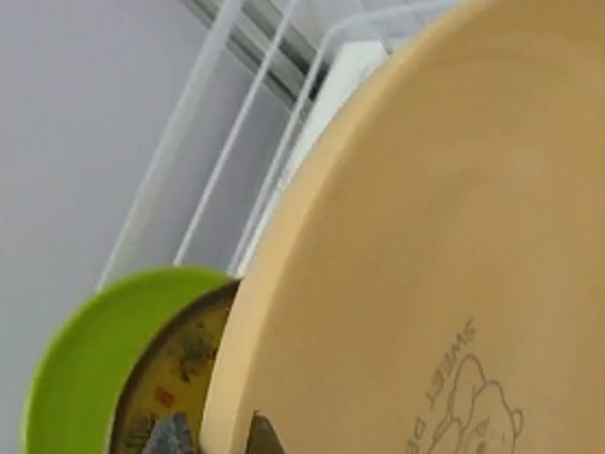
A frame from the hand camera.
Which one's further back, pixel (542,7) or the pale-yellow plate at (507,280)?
The pale-yellow plate at (507,280).
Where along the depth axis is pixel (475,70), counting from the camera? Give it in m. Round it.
0.17 m.
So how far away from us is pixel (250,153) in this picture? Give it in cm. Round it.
60 cm.
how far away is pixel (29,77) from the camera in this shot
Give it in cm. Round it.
48 cm.
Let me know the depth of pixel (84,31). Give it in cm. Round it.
50 cm.
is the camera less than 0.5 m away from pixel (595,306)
Yes.
